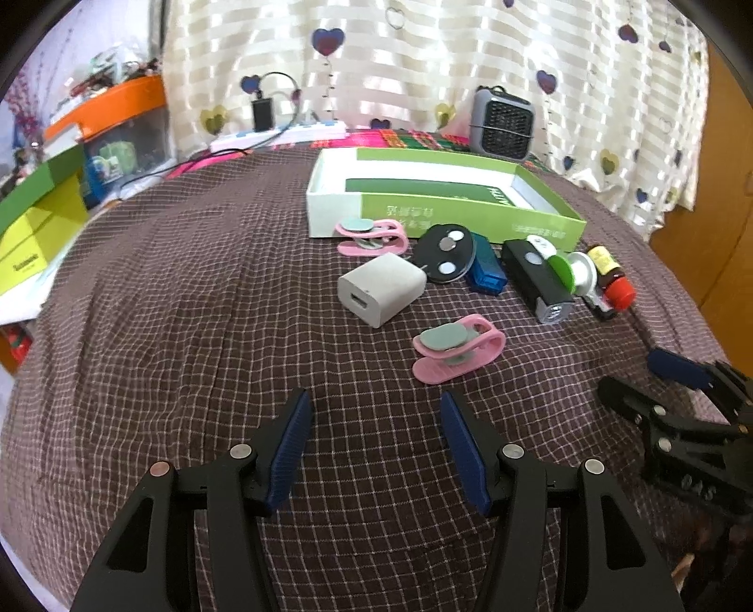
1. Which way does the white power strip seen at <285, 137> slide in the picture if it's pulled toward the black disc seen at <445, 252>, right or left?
right
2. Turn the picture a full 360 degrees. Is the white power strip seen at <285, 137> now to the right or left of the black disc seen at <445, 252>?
left
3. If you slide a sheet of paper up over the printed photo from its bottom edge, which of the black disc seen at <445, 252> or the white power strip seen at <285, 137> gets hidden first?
the black disc
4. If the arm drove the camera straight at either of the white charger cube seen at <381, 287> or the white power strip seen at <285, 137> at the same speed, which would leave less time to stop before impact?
the white charger cube
